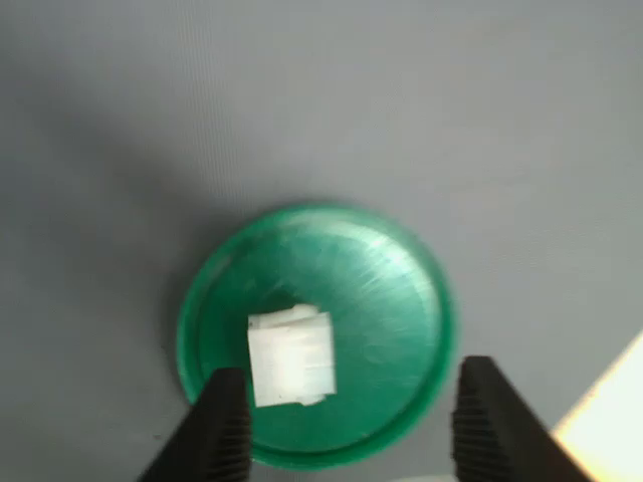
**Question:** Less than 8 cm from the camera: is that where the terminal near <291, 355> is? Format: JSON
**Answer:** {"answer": false}

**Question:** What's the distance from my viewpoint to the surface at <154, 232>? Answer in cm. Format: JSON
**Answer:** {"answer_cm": 17.4}

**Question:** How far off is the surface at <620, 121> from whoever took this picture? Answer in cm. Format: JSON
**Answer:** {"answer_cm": 18.4}

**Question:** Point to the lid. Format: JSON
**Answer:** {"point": [387, 287]}

